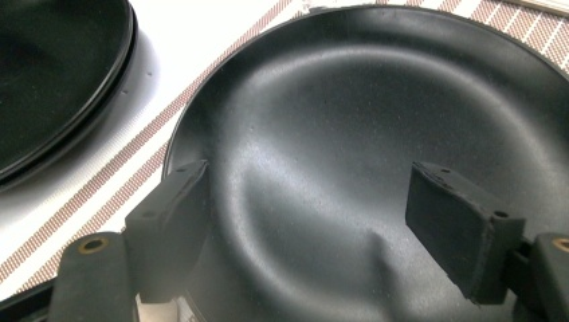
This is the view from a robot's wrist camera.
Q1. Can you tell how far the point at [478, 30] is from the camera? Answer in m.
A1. Depth: 0.165 m.

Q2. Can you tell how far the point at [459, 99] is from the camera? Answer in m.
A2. Depth: 0.164 m.

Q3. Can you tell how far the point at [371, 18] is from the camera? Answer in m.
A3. Depth: 0.186 m.

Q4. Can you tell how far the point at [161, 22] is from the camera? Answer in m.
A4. Depth: 0.253 m.

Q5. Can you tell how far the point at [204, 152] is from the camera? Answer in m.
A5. Depth: 0.165 m.

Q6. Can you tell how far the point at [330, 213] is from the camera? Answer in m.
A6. Depth: 0.150 m.

